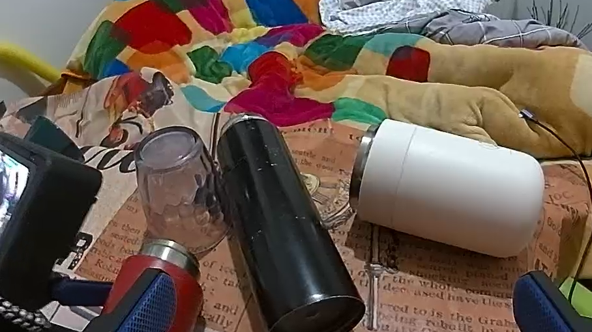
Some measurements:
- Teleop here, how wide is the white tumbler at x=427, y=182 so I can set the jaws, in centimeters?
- 7.9 cm.
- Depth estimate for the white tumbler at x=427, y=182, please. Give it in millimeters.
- 278 mm.
